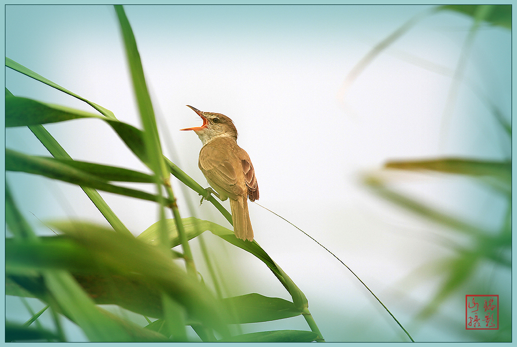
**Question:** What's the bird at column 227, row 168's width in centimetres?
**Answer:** The real width of the bird at column 227, row 168 is roughly 6.0 centimeters.

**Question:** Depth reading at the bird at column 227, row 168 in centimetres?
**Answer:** The bird at column 227, row 168 has a depth from the camera of 59.5 centimeters.

